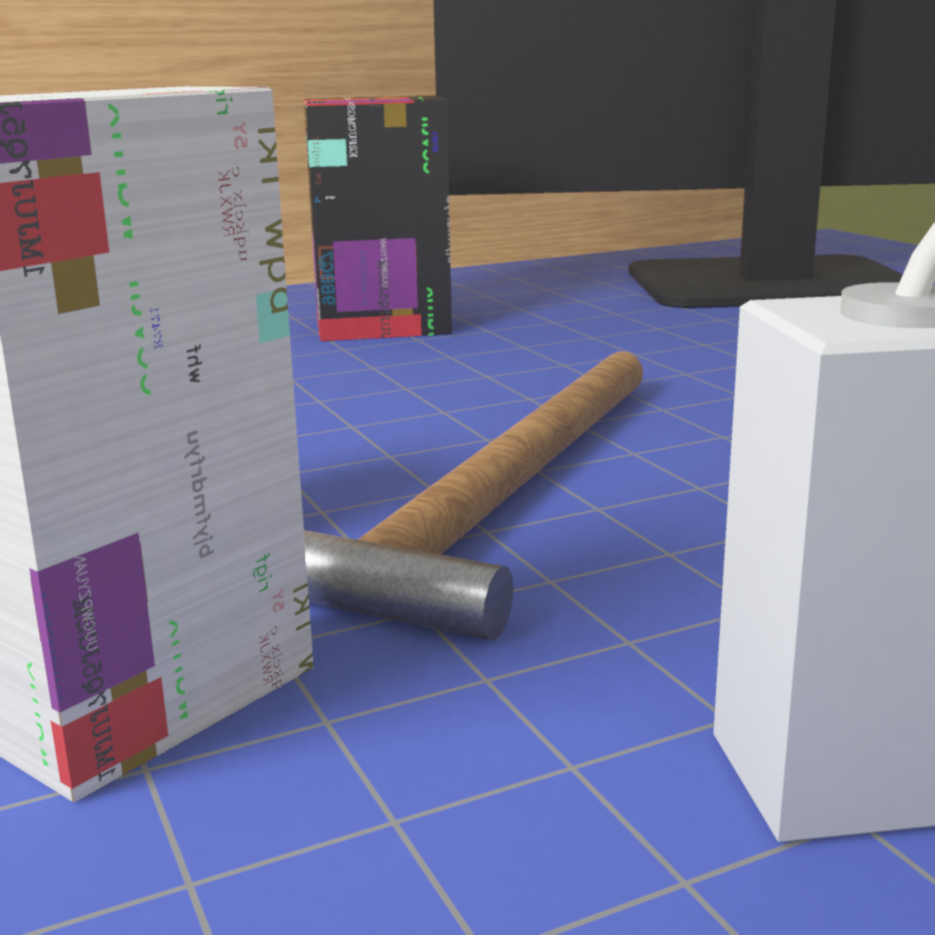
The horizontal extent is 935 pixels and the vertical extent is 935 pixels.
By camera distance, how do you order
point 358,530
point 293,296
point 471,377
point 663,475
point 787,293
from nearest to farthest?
1. point 358,530
2. point 663,475
3. point 471,377
4. point 787,293
5. point 293,296

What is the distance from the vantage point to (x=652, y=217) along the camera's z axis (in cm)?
132.9

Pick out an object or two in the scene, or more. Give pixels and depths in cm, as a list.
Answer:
- hammer (450, 513): 47.4 cm
- box (380, 216): 81.3 cm

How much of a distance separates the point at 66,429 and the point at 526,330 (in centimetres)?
58.2

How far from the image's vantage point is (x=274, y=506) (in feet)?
1.205

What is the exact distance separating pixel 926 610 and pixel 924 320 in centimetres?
7.1

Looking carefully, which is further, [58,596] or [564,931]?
[58,596]

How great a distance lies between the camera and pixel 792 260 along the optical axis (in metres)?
0.963

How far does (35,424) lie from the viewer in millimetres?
295

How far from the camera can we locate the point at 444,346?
2.684 ft

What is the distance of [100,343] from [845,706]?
0.696ft

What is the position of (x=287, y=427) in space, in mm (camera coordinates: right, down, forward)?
(-56, -12, 365)

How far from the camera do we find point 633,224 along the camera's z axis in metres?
1.322

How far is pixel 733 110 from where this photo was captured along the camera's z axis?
946 millimetres

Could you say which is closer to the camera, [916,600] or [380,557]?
[916,600]

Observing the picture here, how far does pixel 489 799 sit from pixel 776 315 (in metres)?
0.153

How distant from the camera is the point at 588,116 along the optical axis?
0.942 meters

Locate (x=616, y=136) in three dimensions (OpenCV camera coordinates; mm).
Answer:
(121, -268, 948)
